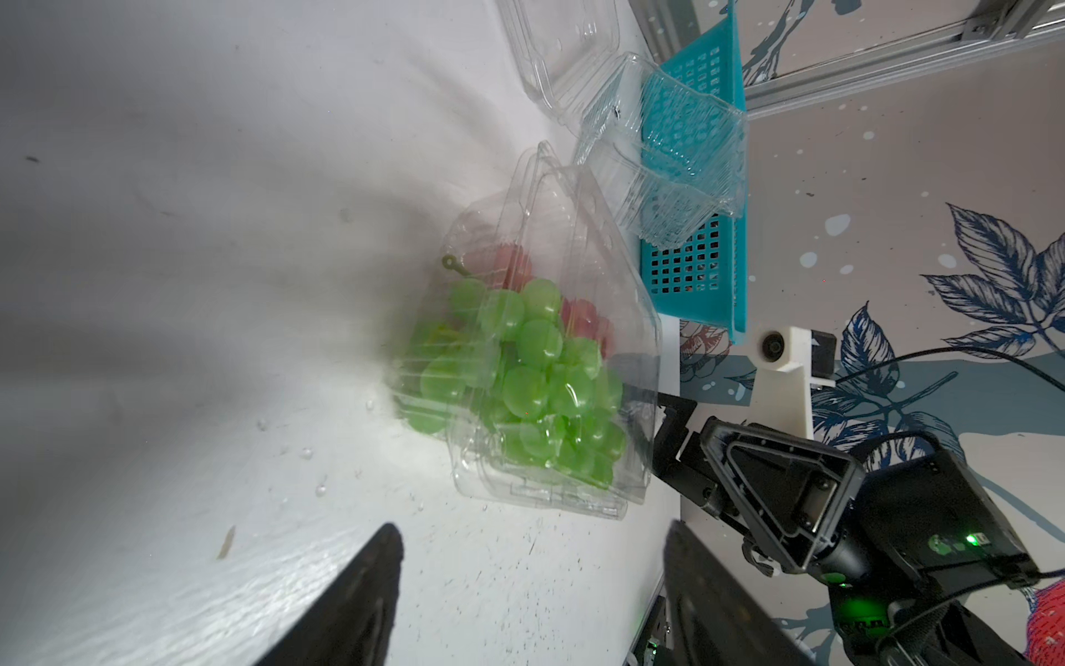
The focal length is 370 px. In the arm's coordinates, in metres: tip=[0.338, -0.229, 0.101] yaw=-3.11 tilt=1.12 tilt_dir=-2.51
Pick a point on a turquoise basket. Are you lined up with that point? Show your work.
Turquoise basket: pixel (693, 273)
Spot straight below the gripper: (333, 479)
Error right in the picture ≈ 0.365 m
Error up in the picture ≈ 0.125 m
Picture right, in the arm's axes = (cos(yaw), sin(yaw)) = (cos(-3.11), sin(-3.11)) = (-1.000, -0.032)
Picture up, in the arm's axes = (-sin(yaw), cos(yaw)) = (0.032, -1.000)
Move = error right × picture right + error up × picture up = 0.365 × (-1.000, -0.032) + 0.125 × (0.032, -1.000) = (-0.361, -0.137) m
Target = tip + move = (0.338, -0.229) + (-0.361, -0.137) = (-0.023, -0.366) m
Length of the move = √((-0.361)² + (-0.137)²) = 0.386 m
Lined up (within 0.02 m)? 0.386 ≥ 0.02, so no
